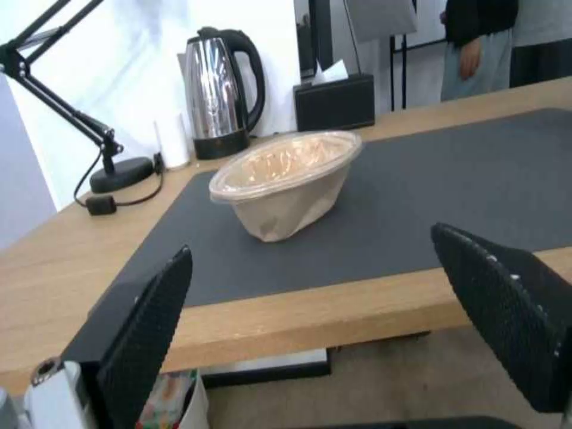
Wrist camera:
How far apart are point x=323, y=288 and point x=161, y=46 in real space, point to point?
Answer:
31.1 in
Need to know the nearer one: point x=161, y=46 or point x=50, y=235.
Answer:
Point x=50, y=235
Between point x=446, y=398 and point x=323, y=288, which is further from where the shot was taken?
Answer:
Point x=446, y=398
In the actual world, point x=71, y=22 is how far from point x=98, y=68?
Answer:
10.5 in
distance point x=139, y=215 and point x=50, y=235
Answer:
6.8 in
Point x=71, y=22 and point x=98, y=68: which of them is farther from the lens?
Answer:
Point x=98, y=68
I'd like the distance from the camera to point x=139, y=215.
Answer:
21.0 in
